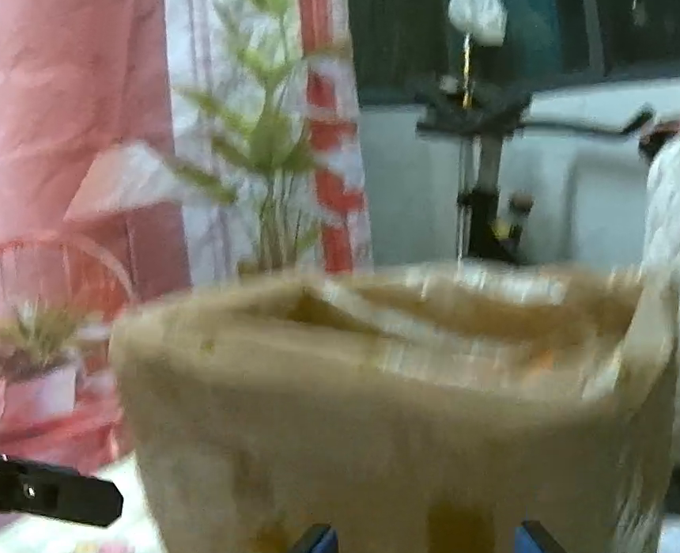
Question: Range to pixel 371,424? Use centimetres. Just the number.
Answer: 21.4

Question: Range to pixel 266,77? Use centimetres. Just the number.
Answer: 112.4

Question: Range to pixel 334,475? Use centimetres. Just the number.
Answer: 23.2

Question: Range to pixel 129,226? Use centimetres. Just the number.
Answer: 103.9

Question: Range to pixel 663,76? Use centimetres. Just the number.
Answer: 120.6

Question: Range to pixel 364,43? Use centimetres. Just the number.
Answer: 171.6

